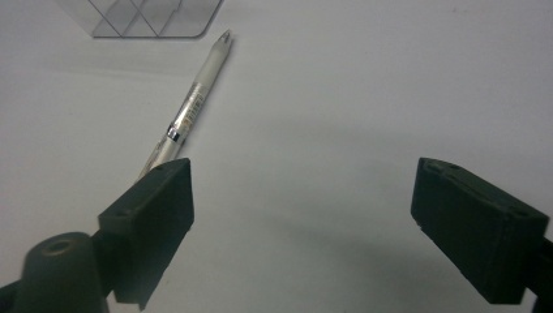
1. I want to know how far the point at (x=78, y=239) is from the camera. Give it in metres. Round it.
0.06 m
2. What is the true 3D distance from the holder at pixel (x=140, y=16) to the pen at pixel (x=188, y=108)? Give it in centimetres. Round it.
10 cm
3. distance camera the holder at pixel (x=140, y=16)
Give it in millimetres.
219 mm
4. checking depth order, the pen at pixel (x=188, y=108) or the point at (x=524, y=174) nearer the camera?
The point at (x=524, y=174)
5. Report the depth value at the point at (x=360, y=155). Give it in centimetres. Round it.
15 cm
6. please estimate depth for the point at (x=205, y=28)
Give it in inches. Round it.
9 in
